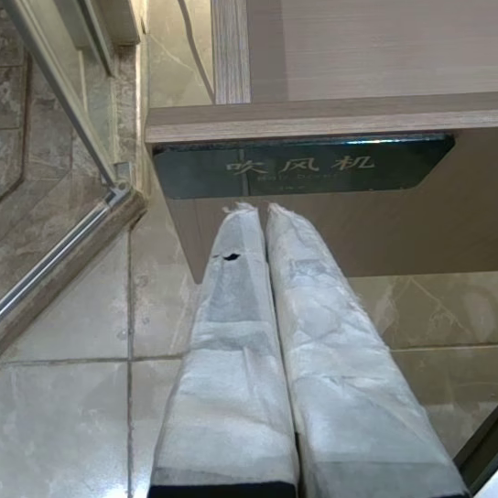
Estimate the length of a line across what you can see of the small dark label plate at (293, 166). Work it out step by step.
Real span ≈ 10.0 cm
Edge pixels: (157, 174), (441, 159)
Span in the image = √((441 - 157)² + (174 - 159)²) = 284 px
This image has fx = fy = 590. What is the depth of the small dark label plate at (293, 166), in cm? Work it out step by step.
Distance = focal length × real span / span in the image = 590 × 10.0 / 284 = 20.8 cm
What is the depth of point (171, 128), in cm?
18.2
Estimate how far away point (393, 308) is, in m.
0.598
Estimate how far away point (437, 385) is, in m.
0.579
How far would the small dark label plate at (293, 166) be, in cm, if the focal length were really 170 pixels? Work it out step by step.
Distance = focal length × real span / span in the image = 170 × 10.0 / 284 = 6.0 cm
